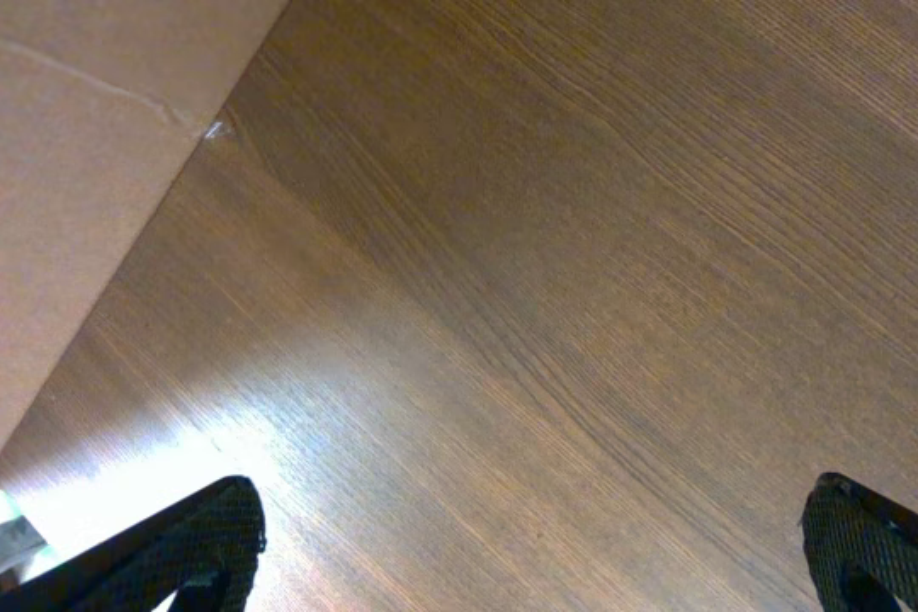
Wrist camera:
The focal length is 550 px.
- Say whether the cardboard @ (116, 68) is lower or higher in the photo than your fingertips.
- In the photo, the cardboard @ (116, 68) appears higher than the fingertips.
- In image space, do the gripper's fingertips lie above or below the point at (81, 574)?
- The gripper's fingertips appear above the point at (81, 574) in the picture.
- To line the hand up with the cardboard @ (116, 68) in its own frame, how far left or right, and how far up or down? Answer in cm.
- It's 28 cm to the left and 6 cm up in the gripper's frame.
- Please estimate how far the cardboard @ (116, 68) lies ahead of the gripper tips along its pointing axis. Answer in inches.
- 13 in along the approach axis.
